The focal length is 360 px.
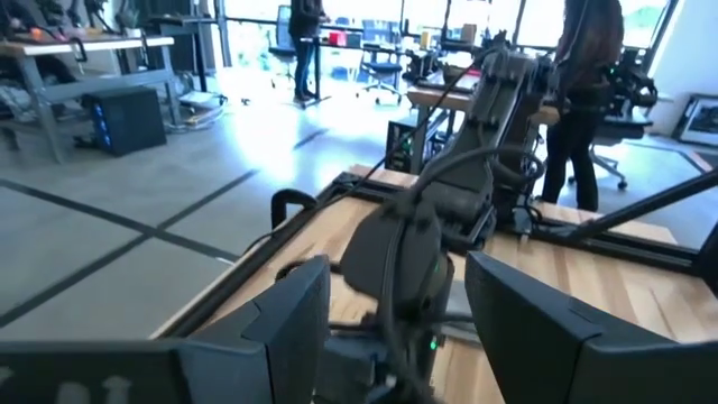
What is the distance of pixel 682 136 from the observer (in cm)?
415.1

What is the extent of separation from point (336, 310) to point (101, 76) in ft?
12.998

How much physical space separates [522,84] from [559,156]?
201.8 cm

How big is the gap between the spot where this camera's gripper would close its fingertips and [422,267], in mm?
119

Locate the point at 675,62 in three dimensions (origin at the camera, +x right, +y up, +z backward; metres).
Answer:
(3.422, 1.568, -3.928)

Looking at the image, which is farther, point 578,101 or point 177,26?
point 177,26

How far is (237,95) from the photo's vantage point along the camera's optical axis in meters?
5.234

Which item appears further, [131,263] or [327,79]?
[327,79]

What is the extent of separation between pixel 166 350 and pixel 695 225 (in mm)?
3371

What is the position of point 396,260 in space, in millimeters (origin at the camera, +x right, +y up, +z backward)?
(22, -35, -231)

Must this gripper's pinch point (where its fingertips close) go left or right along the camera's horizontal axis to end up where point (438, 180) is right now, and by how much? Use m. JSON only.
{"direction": "right", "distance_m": 0.058}

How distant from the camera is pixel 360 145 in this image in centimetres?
384.7

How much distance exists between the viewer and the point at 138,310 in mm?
1678

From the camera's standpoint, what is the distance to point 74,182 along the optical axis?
2760 mm

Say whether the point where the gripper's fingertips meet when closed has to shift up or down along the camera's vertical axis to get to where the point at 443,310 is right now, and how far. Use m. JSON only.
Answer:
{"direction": "down", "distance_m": 0.066}

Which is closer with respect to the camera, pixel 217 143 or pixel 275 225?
pixel 275 225

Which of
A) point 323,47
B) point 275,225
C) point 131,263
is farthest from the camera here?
point 323,47

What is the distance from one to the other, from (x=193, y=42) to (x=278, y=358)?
17.483ft

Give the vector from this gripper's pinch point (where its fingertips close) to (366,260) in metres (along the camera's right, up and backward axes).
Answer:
(-0.008, -0.016, -0.125)

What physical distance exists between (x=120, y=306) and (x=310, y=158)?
2.070 m

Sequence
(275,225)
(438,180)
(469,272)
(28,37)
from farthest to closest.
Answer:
(28,37) > (275,225) > (438,180) > (469,272)

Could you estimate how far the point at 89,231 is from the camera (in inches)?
86.58

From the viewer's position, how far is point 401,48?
4.425m

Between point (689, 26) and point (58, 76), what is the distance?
6242 mm

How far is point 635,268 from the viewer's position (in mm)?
666

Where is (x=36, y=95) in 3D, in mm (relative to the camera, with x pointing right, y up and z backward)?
(-2693, 907, -2969)

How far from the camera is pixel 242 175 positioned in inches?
119.79
